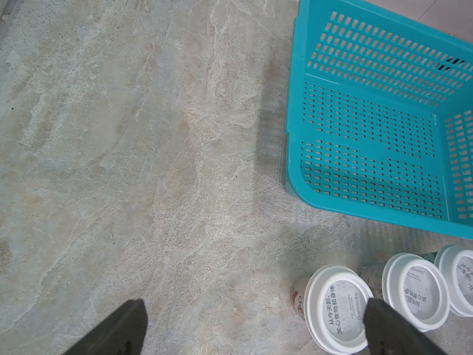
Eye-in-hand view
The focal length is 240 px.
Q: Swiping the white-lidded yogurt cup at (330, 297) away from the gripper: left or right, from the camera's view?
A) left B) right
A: B
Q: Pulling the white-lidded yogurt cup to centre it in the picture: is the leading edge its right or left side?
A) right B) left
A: B
